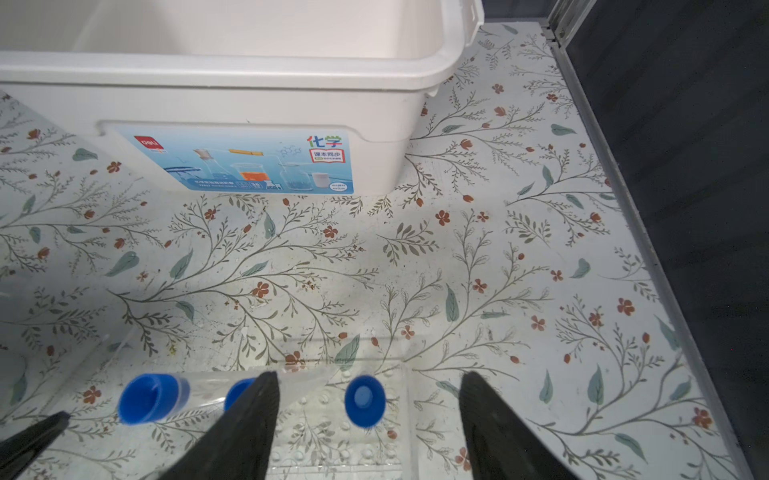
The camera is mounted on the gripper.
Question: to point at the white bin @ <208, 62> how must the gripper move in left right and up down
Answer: 8.5 centimeters left, 9.9 centimeters up

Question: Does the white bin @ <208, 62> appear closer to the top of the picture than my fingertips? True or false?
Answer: true

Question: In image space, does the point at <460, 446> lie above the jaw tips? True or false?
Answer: false

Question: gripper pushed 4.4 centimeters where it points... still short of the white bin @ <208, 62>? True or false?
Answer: true

